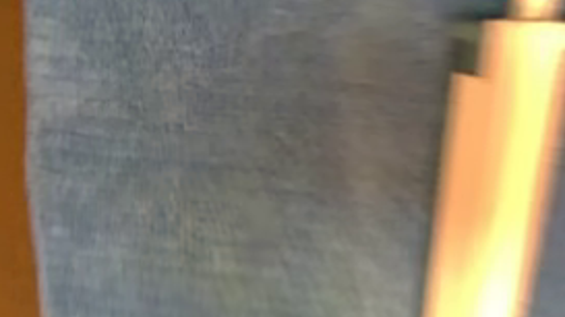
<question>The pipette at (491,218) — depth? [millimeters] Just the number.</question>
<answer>205</answer>
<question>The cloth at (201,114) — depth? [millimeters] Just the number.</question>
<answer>243</answer>
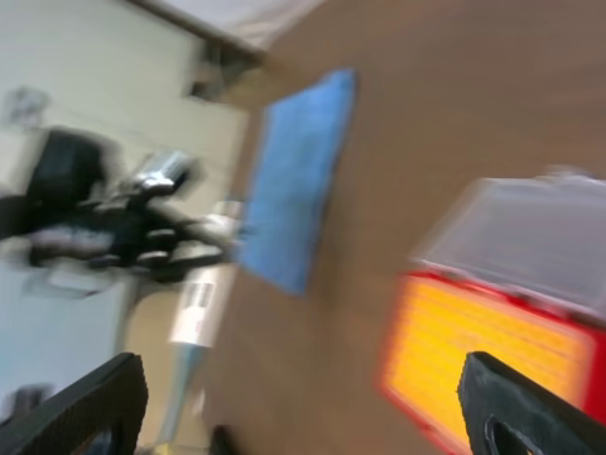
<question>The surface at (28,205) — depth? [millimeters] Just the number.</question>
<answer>393</answer>
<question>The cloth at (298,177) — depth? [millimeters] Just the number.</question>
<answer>640</answer>
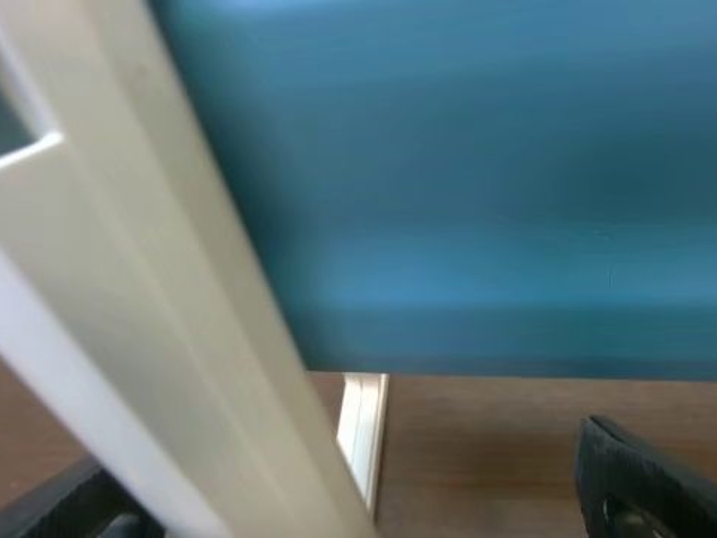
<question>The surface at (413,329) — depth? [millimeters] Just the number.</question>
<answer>84</answer>
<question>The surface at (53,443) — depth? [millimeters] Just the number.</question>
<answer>358</answer>
